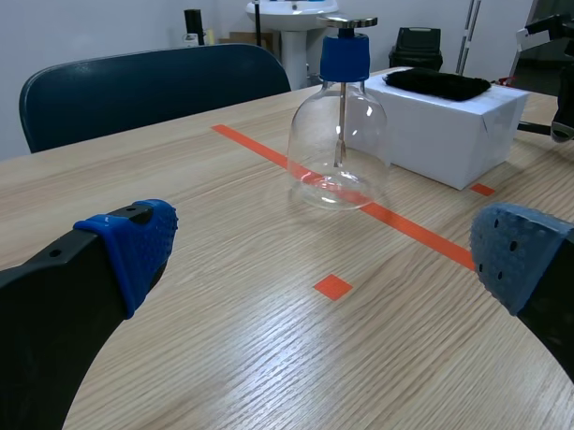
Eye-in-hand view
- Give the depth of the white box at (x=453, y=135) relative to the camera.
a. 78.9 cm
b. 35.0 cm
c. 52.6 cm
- b
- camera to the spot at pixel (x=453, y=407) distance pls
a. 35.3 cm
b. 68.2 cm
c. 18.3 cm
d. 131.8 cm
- c
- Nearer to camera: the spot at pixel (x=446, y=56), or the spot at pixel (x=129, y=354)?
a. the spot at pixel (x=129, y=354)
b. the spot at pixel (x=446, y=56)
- a
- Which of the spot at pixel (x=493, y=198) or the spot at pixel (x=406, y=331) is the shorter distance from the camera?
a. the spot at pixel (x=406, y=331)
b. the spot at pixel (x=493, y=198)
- a
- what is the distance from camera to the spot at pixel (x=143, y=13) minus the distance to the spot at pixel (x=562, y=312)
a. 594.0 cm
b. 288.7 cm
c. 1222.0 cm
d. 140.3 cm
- d
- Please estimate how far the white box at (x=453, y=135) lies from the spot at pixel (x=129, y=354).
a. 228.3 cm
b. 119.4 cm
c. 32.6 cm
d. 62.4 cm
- c
